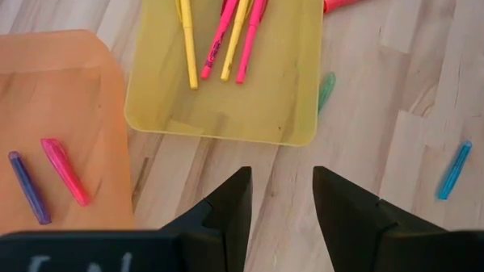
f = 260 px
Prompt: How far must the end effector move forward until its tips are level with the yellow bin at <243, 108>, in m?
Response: 0.219 meters.

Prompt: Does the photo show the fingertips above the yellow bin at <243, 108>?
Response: No.

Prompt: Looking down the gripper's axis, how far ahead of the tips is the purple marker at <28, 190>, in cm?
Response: 14.6 centimeters.

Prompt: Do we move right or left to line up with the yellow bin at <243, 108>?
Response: Left.

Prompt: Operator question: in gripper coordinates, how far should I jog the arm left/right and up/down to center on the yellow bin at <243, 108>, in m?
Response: Left 0.032 meters; down 0.025 meters.

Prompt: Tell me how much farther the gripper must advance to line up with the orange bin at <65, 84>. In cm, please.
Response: 21.0 centimeters.

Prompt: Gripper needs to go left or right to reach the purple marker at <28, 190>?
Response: Left.

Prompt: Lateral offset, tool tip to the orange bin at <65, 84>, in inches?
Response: Left 9.5 inches.

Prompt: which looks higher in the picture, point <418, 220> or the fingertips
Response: The fingertips.

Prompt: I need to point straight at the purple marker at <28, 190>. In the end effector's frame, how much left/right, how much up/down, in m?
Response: Left 0.262 meters; down 0.096 meters.

